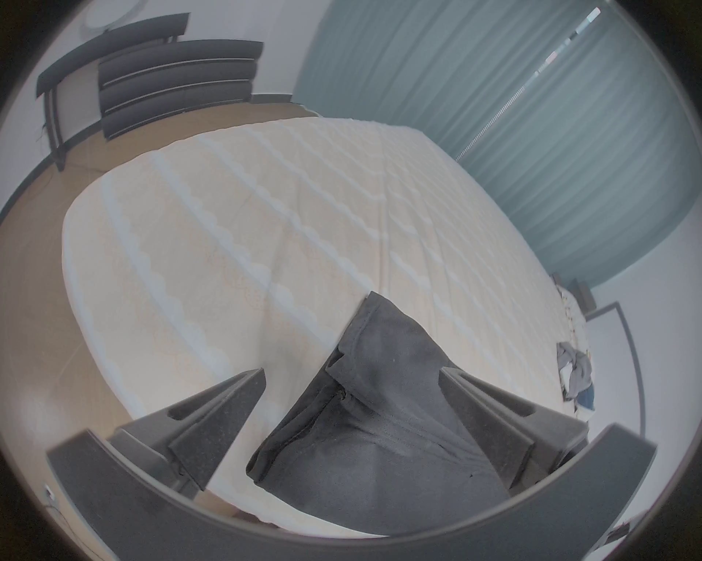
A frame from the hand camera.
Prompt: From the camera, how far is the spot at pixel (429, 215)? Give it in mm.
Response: About 358 millimeters

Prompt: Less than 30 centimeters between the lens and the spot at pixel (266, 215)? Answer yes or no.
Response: Yes

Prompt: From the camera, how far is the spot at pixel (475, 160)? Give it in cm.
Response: About 104.6 centimeters

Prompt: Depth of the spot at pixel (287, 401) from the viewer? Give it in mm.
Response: About 122 millimeters

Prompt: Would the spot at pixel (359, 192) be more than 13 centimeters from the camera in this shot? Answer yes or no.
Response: Yes

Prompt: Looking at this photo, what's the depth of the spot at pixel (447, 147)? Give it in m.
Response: About 1.095 meters

